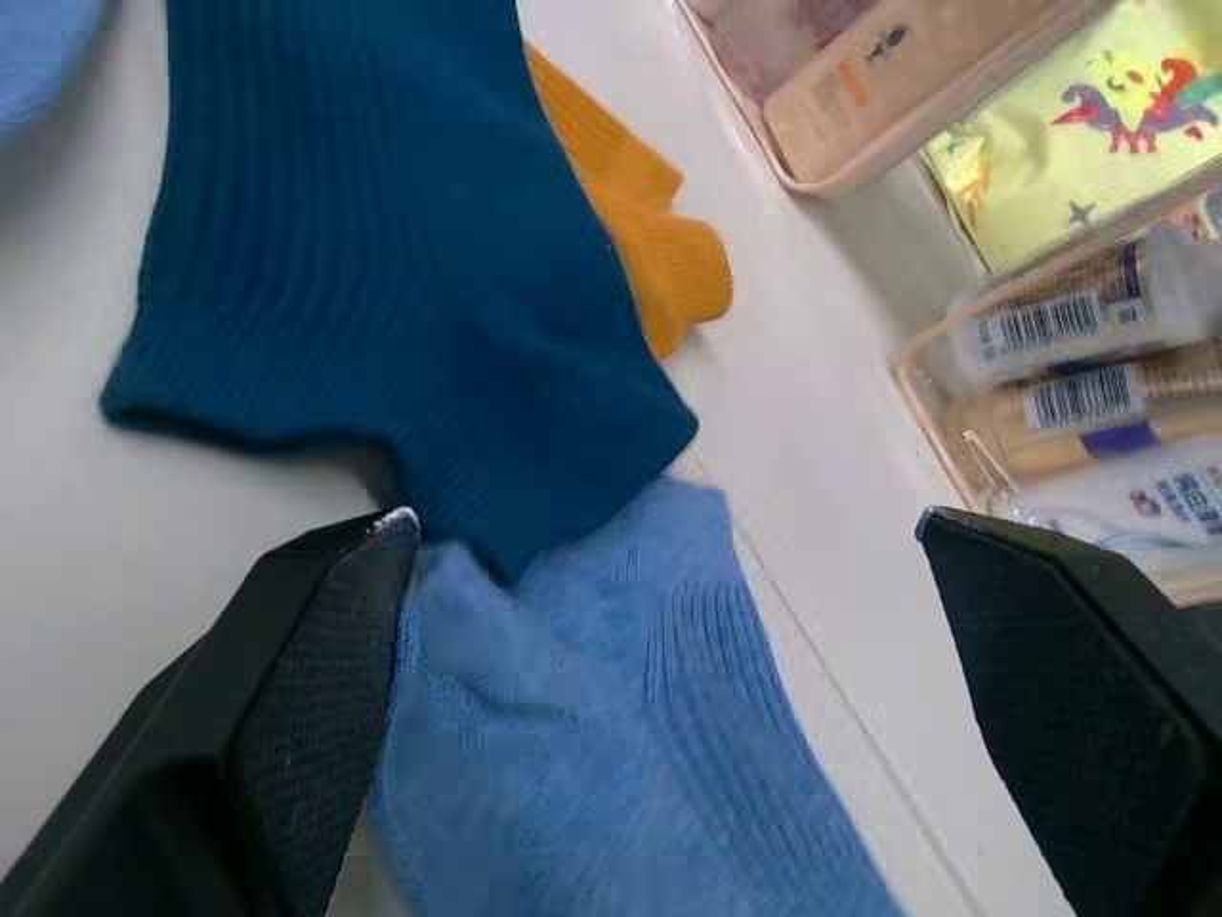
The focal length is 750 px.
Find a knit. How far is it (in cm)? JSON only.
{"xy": [379, 268], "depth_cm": 12.3}
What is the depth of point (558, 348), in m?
0.137
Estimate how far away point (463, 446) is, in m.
0.120
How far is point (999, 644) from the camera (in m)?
0.083
